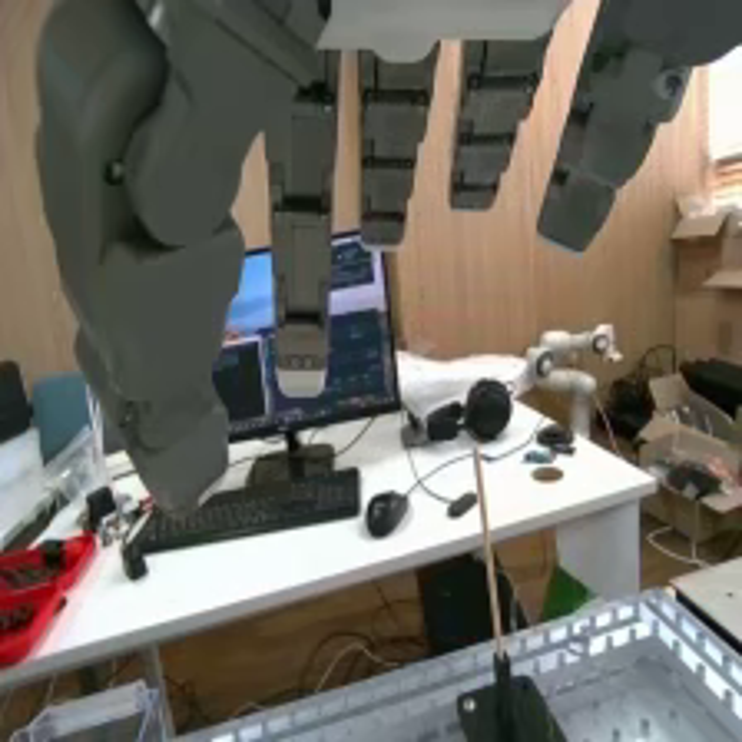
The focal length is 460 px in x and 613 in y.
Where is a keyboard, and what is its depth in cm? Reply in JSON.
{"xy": [276, 505], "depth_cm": 88.6}
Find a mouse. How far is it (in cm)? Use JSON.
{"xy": [385, 515], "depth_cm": 76.8}
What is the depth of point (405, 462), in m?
1.004
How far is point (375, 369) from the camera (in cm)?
102.3
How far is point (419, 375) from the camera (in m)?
1.093
